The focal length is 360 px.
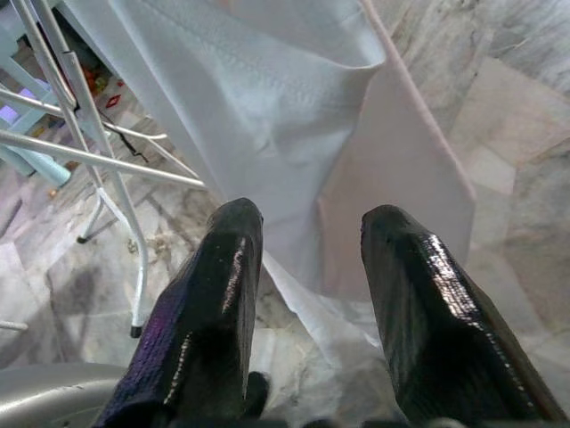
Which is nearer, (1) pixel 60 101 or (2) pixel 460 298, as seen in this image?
(2) pixel 460 298

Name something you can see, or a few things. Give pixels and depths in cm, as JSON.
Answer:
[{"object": "white fabric", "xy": [268, 99], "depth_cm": 14.8}]

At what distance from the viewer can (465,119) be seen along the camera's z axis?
34.59 inches

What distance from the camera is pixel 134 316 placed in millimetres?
897

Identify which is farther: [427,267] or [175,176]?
[175,176]

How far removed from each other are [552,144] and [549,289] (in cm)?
32.9

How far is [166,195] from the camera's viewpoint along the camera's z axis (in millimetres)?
1173

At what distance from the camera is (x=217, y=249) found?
7.0 cm

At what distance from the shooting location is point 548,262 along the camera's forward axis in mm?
660

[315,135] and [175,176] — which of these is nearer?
[315,135]

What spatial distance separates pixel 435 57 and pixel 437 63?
28 millimetres

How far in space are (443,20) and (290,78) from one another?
1.18 meters

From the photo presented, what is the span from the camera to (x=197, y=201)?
1.10 metres

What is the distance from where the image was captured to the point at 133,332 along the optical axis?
898 mm

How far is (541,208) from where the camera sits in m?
0.71

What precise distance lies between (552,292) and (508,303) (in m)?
0.07

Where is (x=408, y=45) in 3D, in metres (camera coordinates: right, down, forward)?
(0.372, -0.503, 1.089)

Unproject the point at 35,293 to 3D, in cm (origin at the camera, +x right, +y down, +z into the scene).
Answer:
(-82.5, 26.9, 118.8)
